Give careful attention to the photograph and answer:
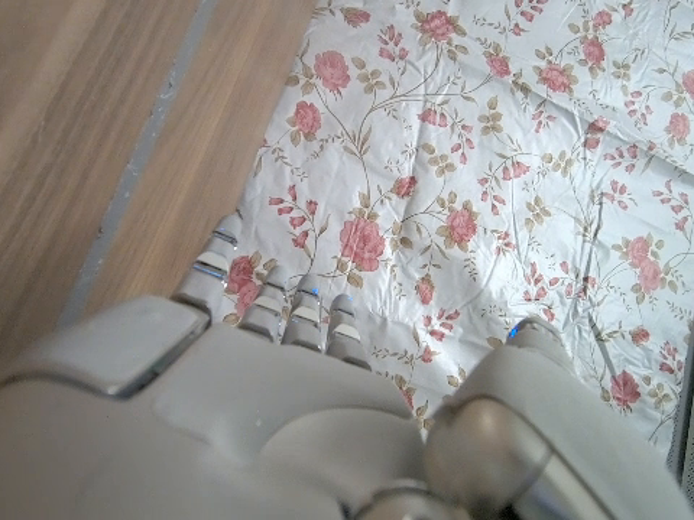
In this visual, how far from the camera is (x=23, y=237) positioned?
0.15 meters

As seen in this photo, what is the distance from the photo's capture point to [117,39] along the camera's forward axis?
0.17m

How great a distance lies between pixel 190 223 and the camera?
334 mm

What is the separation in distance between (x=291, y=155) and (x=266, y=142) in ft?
0.14

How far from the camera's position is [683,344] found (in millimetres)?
623

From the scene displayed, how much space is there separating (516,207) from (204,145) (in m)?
0.53

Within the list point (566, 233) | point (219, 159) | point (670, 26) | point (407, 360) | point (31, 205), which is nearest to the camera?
point (31, 205)

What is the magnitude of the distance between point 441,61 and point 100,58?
564 millimetres

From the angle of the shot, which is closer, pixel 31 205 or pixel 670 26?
pixel 31 205

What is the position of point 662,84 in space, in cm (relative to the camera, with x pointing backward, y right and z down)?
(-66.5, 62.0, -31.8)

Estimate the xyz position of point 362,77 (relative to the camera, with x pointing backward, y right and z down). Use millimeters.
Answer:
(-559, 25, -286)

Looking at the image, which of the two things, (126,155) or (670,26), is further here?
(670,26)

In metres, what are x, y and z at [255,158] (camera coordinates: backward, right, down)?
(-0.487, -0.139, -0.142)

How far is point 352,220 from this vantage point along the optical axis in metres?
0.54

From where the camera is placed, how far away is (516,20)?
2.051 ft

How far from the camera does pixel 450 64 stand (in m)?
0.59

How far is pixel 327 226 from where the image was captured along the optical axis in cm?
52.5

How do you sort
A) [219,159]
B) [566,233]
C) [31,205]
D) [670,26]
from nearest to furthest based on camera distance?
[31,205] < [219,159] < [566,233] < [670,26]

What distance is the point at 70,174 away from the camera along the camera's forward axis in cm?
16.4

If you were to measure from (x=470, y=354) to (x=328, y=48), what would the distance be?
53.4cm

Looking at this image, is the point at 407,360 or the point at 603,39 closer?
the point at 407,360

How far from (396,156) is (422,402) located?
0.39 meters

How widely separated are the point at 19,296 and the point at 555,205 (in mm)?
720
